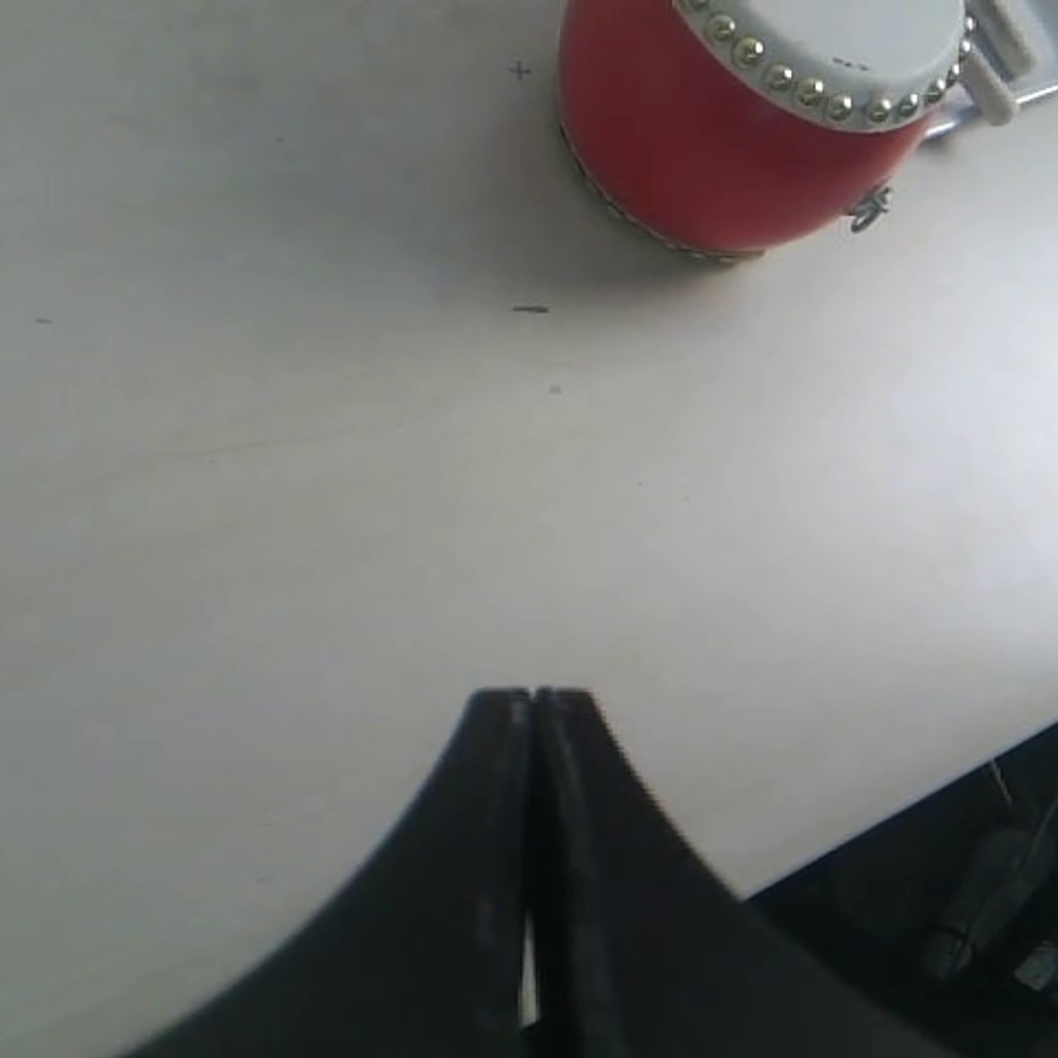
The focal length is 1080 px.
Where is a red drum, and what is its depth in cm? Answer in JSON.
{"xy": [735, 122], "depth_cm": 35.2}
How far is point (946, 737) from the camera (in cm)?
40.1
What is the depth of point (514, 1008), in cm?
6.2
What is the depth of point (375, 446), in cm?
36.0
